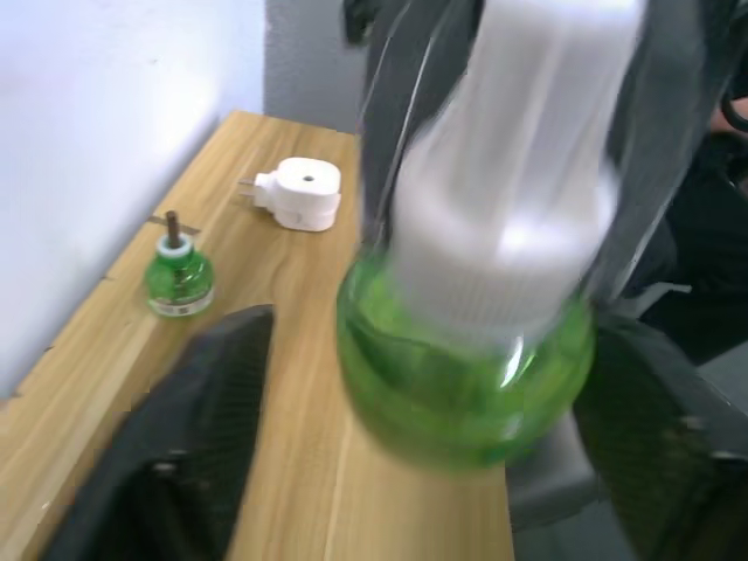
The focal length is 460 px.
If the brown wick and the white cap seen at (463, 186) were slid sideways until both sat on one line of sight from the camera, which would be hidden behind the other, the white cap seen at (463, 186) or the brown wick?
The brown wick.
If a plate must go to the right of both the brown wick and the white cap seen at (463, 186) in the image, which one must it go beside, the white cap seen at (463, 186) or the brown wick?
The white cap.
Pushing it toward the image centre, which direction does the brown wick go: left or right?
Right.
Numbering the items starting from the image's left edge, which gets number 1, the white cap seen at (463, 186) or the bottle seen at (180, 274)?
The bottle.
